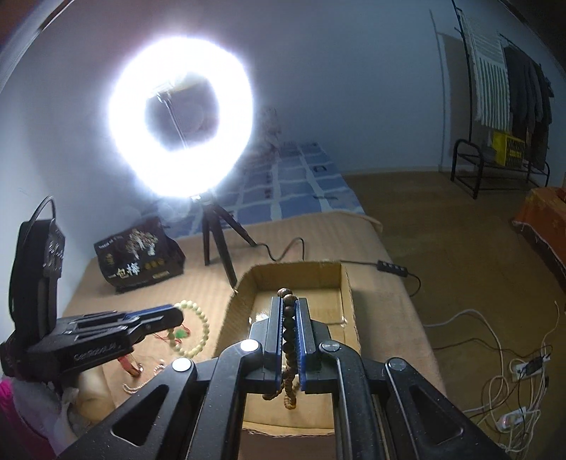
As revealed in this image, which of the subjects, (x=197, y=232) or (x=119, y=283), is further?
(x=197, y=232)

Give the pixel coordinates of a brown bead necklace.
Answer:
(288, 329)

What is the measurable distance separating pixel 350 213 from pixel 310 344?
1.802ft

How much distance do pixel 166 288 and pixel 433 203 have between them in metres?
1.472

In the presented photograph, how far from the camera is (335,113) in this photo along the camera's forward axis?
1352 mm

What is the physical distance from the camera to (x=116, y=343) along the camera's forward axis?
0.092m

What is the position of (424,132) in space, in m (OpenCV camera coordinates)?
(1.167, -0.946, 1.361)

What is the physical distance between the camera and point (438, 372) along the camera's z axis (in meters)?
0.223

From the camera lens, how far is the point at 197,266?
0.512 metres

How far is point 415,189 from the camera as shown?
1.321 meters

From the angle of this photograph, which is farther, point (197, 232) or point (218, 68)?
point (197, 232)

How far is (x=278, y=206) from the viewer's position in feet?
2.320

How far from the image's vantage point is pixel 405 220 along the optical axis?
1.067m

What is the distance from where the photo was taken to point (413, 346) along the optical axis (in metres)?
0.268

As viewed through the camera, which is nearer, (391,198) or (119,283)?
(119,283)

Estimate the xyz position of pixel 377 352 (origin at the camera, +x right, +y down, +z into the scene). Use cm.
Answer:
(13.8, 15.9, 27.5)

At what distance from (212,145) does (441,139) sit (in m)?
1.978

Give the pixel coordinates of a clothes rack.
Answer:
(510,107)

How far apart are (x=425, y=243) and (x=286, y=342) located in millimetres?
1038
